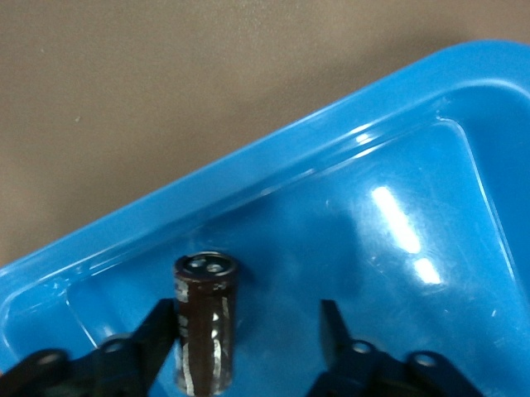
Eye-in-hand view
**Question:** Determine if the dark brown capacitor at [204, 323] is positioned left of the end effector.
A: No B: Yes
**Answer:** B: Yes

